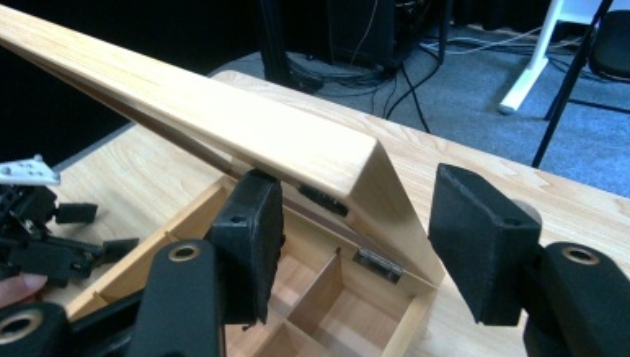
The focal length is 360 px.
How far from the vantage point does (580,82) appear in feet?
4.890

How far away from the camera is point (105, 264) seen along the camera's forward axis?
375 millimetres

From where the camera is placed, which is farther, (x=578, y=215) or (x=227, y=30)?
(x=227, y=30)

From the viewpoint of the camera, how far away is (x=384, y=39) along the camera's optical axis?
1.556 metres

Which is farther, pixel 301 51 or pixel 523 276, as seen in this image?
pixel 301 51

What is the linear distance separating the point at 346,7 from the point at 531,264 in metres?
1.616

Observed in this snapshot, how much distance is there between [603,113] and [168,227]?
163.9 cm

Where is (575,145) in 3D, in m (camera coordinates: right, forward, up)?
(0.936, 1.245, 0.118)

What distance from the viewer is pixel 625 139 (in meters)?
1.238

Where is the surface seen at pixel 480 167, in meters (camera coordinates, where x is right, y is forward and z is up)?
(0.204, 0.431, 0.014)

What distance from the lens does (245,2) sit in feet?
4.493

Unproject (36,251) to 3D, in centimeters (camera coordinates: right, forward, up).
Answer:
(-24.1, 31.1, -6.4)

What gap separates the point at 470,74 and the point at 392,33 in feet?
1.401

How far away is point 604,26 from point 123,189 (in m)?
1.260

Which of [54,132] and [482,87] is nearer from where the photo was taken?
[54,132]

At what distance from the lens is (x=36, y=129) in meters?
0.854

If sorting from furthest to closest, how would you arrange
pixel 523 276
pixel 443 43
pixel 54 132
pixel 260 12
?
pixel 443 43 → pixel 260 12 → pixel 54 132 → pixel 523 276

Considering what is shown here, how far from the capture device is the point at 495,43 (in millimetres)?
1735

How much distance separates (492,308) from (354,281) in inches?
9.28

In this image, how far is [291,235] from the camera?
0.327 m

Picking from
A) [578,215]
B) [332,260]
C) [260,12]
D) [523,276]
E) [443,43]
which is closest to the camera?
[523,276]

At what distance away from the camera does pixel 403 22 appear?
172.2 centimetres

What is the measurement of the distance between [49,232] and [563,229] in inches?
19.95
